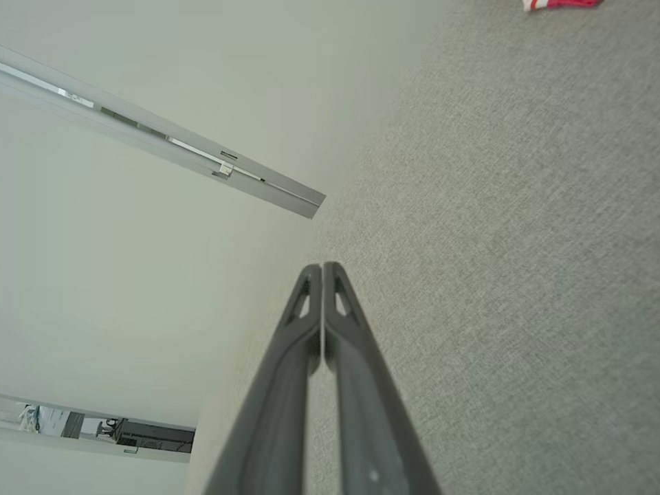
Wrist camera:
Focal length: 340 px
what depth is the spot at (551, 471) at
13.2 centimeters.
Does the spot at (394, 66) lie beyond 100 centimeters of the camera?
No.
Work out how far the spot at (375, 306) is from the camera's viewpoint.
25.1 centimeters.
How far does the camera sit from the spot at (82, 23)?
54.9 centimeters.
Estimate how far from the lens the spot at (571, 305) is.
14.4 centimeters.
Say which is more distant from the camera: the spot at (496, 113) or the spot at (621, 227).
The spot at (496, 113).
